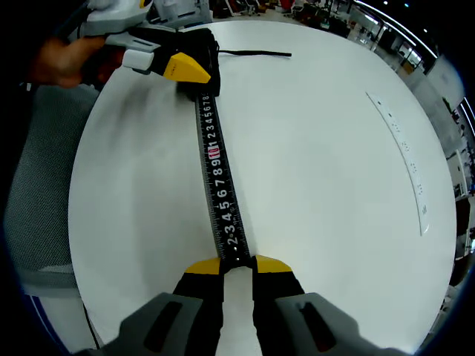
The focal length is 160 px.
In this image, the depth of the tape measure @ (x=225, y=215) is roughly 117 mm.
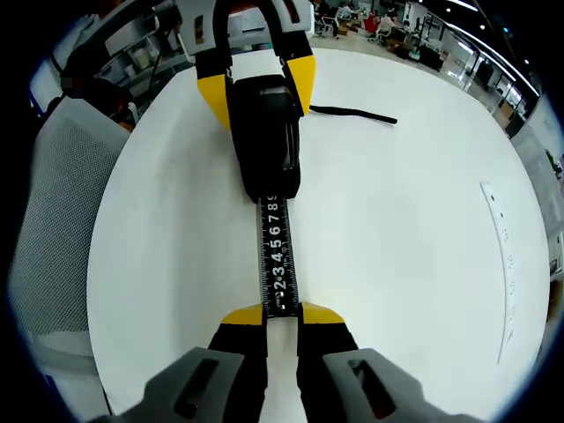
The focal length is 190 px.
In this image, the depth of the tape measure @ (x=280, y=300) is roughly 117 mm.
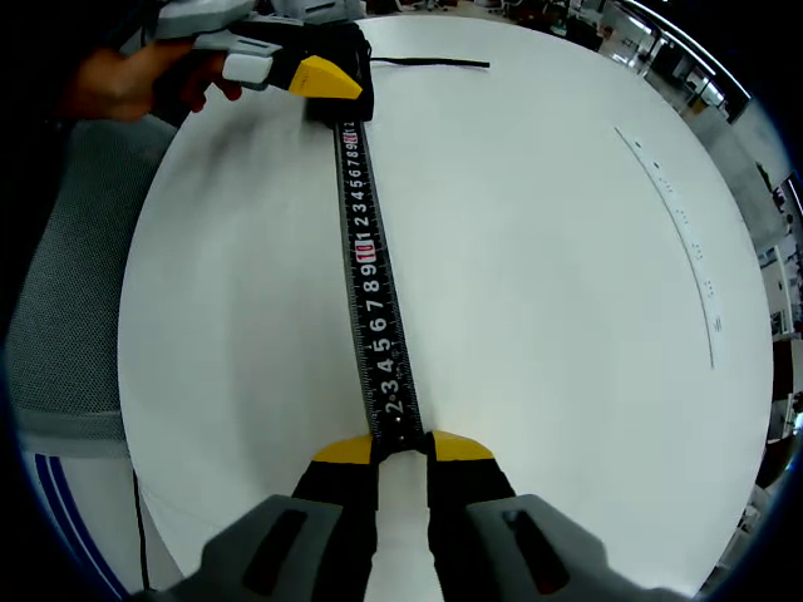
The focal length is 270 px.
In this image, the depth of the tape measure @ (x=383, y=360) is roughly 117 mm.
